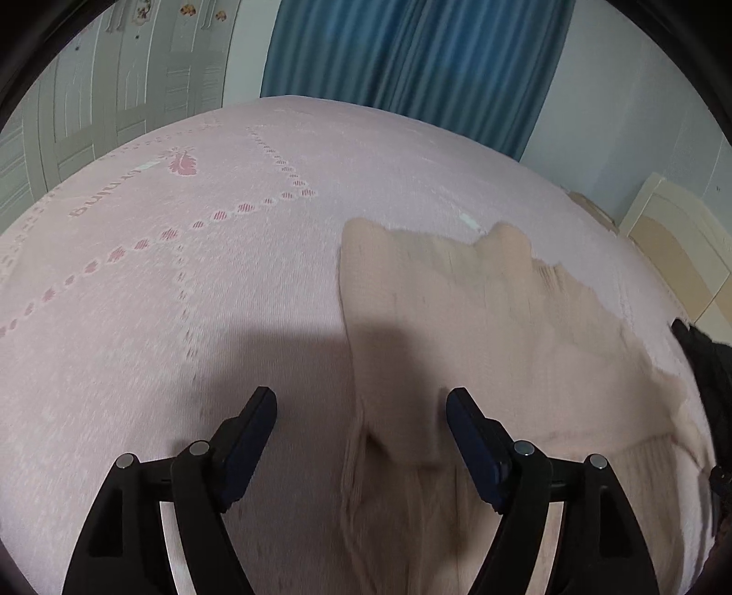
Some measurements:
the surface at (435, 123) or the surface at (384, 383) in front	surface at (384, 383)
measured depth of the surface at (255, 201) (cm)	23.6
sensor-to-surface at (228, 200) distance (cm)	22.8
the surface at (317, 402) to the surface at (435, 123) dist (cm)	200.0
more remote of the surface at (292, 346) and the surface at (212, 398)	surface at (292, 346)
depth reading for the surface at (317, 402) (cm)	12.7
